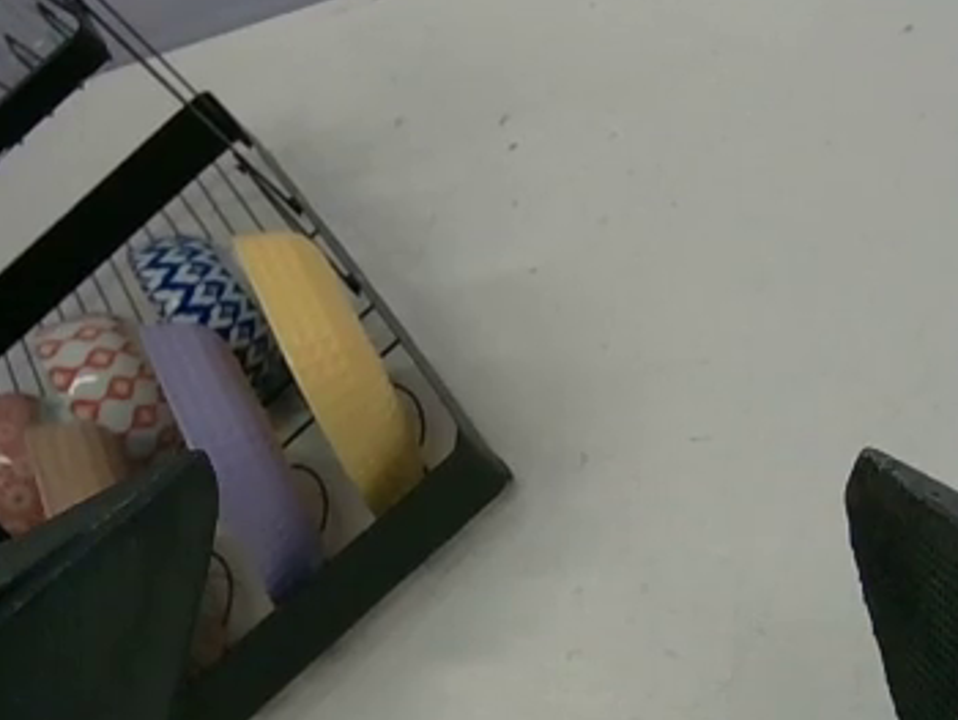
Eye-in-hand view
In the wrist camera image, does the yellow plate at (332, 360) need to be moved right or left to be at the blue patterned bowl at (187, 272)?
left
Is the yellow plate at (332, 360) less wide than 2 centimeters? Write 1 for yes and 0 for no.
0
